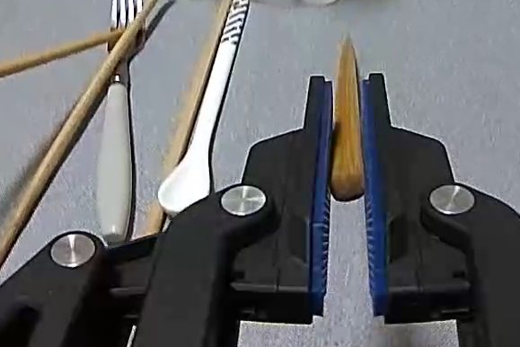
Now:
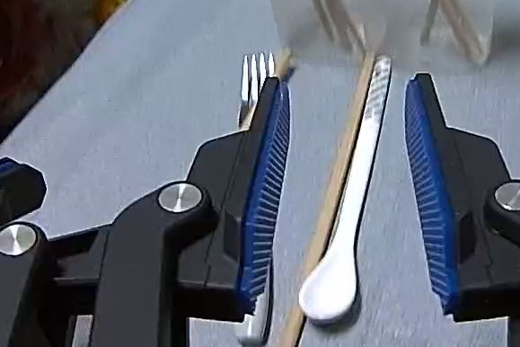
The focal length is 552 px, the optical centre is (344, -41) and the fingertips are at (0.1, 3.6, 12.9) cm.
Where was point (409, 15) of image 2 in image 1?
out of view
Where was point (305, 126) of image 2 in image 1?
[164, 45]
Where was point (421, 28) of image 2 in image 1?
out of view
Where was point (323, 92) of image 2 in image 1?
[183, 18]
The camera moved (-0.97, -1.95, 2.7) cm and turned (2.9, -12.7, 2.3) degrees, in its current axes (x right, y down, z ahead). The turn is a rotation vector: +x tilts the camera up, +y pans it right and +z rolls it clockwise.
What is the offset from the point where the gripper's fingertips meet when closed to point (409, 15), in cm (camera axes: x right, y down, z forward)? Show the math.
In image 1: out of view, so can't triangulate
Depth by eye ≈ 33.3 cm
Right of the camera = (x - centre x) × depth / focal length = (409 - 344) × 33.3 / 552 = 3.9 cm
Down from the camera = (y - centre y) × depth / focal length = (15 - (-41)) × 33.3 / 552 = 3.4 cm
From the fingertips = (right, down, depth) - fingertips = (3.9, 3.4, 33.3) - (0.1, 3.6, 12.9) = (3.8, -0.2, 20.4) cm
If I closed now, would that point be between the fingertips? no
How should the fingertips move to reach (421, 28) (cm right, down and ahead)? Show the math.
In image 1: out of view, so can't triangulate
Depth by eye ≈ 33.4 cm
Right of the camera = (x - centre x) × depth / focal length = (421 - 344) × 33.4 / 552 = 4.7 cm
Down from the camera = (y - centre y) × depth / focal length = (28 - (-41)) × 33.4 / 552 = 4.2 cm
From the fingertips = (right, down, depth) - fingertips = (4.7, 4.2, 33.4) - (0.1, 3.6, 12.9) = (4.6, 0.6, 20.5) cm
If I closed now, would that point be between the fingertips? no
